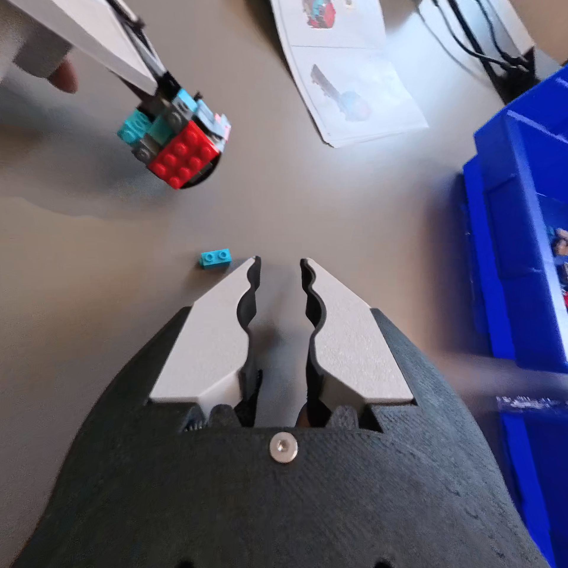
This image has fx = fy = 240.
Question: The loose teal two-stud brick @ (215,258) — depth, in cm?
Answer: 14.1 centimeters

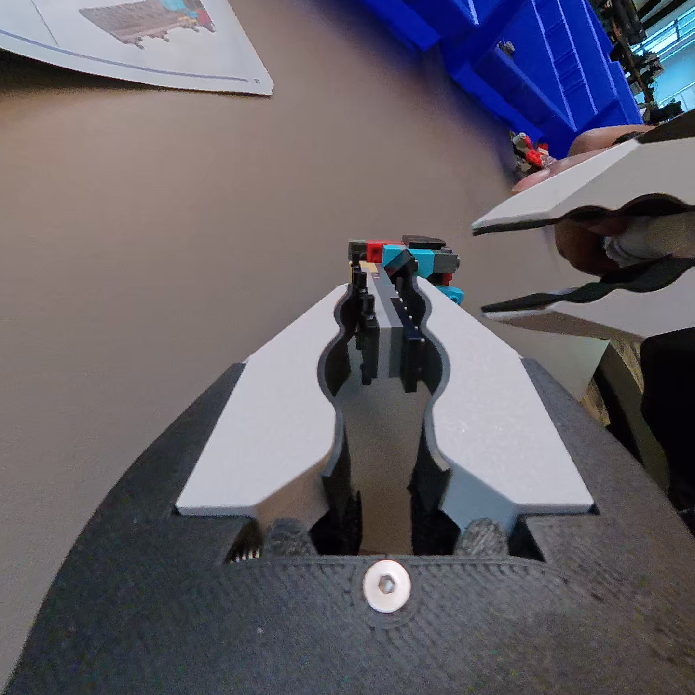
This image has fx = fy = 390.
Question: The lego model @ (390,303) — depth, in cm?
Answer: 12.1 centimeters

